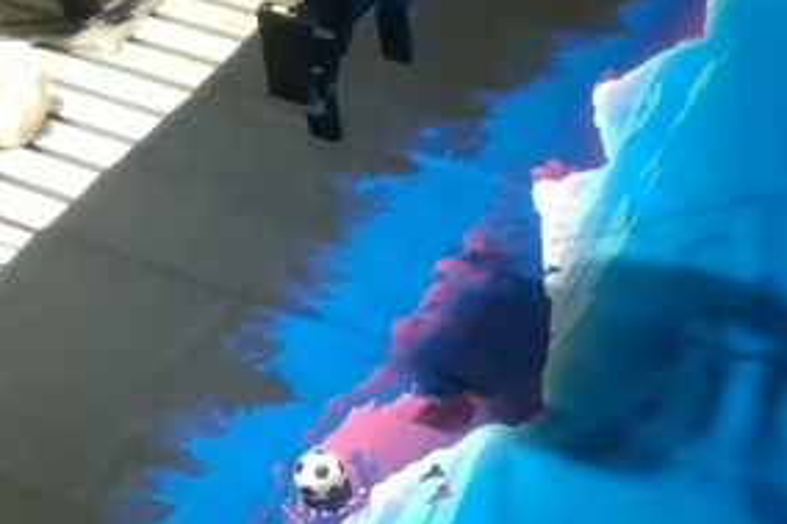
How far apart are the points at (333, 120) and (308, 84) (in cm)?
4.5
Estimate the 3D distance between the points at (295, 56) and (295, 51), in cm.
0.4
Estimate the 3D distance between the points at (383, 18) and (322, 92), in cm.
9.9
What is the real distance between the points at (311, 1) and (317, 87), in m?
0.05
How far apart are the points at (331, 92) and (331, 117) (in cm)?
1.8
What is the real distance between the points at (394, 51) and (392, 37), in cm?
1.1
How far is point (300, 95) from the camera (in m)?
0.75
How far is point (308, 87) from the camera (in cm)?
74.9
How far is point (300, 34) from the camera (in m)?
0.72
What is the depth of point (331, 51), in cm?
75.8
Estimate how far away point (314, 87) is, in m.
0.76
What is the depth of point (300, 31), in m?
0.72
